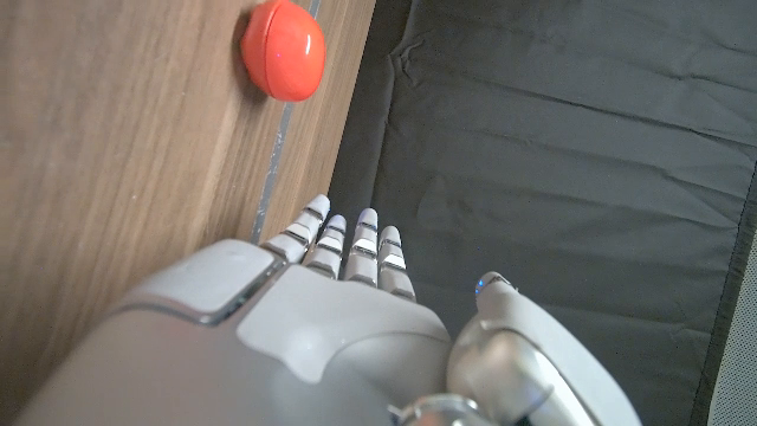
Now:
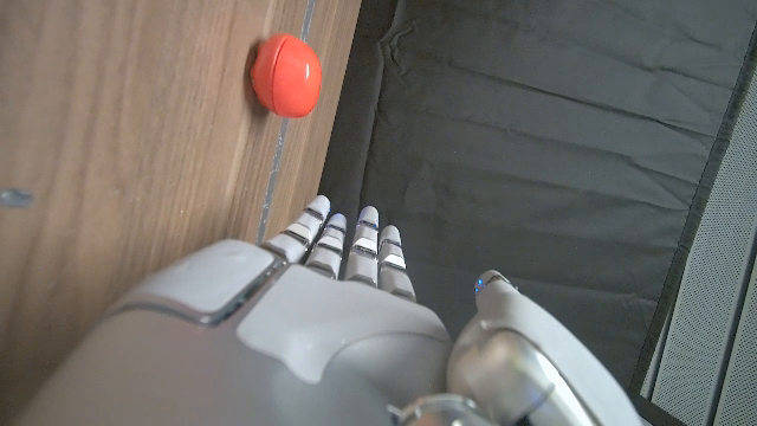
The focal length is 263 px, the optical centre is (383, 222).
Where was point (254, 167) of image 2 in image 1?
[246, 162]
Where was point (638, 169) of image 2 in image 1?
[675, 183]
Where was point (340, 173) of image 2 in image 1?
[347, 187]
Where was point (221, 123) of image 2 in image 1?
[199, 94]
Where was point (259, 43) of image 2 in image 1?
[253, 13]
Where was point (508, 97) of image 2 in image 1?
[526, 107]
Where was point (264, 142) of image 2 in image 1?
[259, 135]
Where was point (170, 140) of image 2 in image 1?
[115, 93]
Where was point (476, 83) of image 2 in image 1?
[491, 94]
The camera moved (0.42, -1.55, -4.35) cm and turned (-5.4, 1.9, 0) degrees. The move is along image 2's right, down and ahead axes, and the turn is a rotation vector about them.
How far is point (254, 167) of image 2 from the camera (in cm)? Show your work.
Match in image 1: (246, 162)
Lens distortion: small
Corrected for the turn = (246, 162) rotated by (5.4, -1.9, 0) degrees = (231, 134)
Disparity in y = 134 - 167 = -33 px
Pixels from centre = 134 - 222 = -88 px
Depth = (focal length × move down - pixels from centre × move ahead) / disparity = (263 × (-1.55) - (-88) × (-4.35)) / (-33) = (-407.65 - 382.8) / (-33) = -790.45 / (-33) = 24.0 cm
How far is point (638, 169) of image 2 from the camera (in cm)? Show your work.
Match in image 1: (675, 183)
Lens distortion: small
Corrected for the turn = (675, 183) rotated by (5.4, -1.9, 0) degrees = (661, 159)
Disparity in x = 661 - 638 = 23 px
Pixels from centre = 661 - 383 = 278 px
Depth = (focal length × move right - pixels from centre × move ahead) / disparity = (263 × 0.42 - 278 × (-4.35)) / 23 = (110.46 - (-1209.3)) / 23 = 1319.76 / 23 = 57.4 cm
